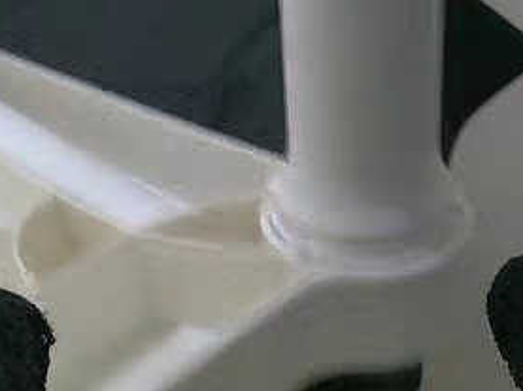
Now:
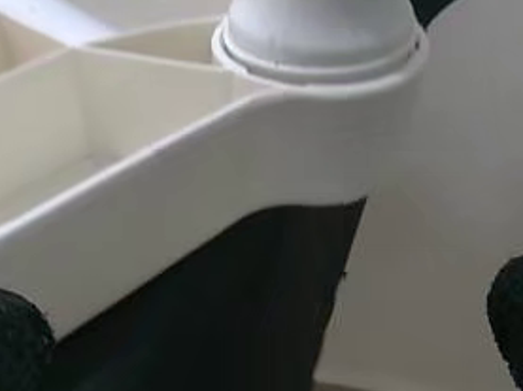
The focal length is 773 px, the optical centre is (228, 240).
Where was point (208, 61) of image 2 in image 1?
[259, 242]
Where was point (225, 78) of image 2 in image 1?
[277, 263]
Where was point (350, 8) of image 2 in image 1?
[389, 193]
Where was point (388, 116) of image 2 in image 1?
[434, 288]
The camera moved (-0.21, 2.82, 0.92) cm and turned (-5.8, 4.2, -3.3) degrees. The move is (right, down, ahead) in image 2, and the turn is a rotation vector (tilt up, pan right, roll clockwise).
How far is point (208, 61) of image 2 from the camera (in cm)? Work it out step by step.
In image 1: (259, 242)
Lens distortion: small
Without the rotation = (259, 242) rotated by (5.8, -4.2, 3.3) degrees = (204, 164)
Parallax in y = 164 − 61 = 103 px
Pixels from centre = 164 − 240 = -76 px
Depth = (focal length × move down − pixels from centre × move ahead) / parallax = (773 × 2.82 − (-76) × 0.92) / 103 = (2179.86 − (-69.92)) / 103 = 2249.78 / 103 = 21.8 cm
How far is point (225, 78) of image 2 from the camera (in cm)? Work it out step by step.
In image 1: (277, 263)
Lens distortion: small
Without the rotation = (277, 263) rotated by (5.8, -4.2, 3.3) degrees = (221, 186)
Parallax in y = 186 − 78 = 108 px
Pixels from centre = 186 − 240 = -54 px
Depth = (focal length × move down − pixels from centre × move ahead) / parallax = (773 × 2.82 − (-54) × 0.92) / 108 = (2179.86 − (-49.68)) / 108 = 2229.54 / 108 = 20.6 cm
